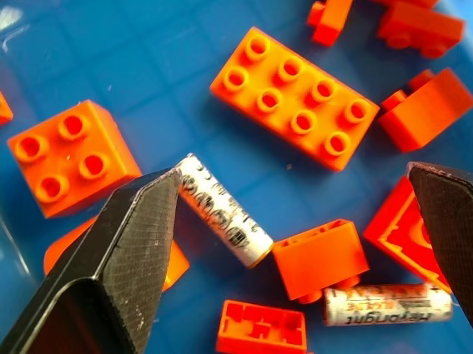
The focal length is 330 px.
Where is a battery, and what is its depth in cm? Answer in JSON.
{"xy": [386, 304], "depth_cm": 12.0}
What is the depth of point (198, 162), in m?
0.123
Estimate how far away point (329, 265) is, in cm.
11.9
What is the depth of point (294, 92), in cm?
12.5
